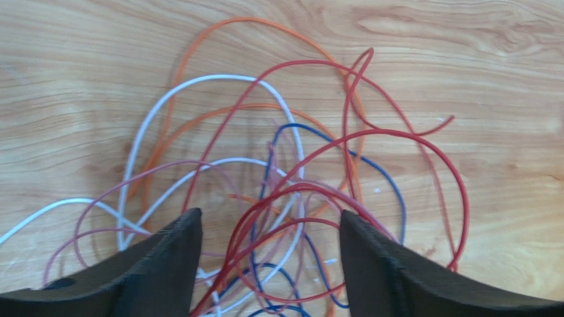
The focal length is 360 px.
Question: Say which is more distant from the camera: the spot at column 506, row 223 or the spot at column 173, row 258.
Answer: the spot at column 506, row 223

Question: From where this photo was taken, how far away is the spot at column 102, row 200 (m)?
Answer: 0.159 m

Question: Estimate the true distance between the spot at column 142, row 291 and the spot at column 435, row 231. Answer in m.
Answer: 0.212 m

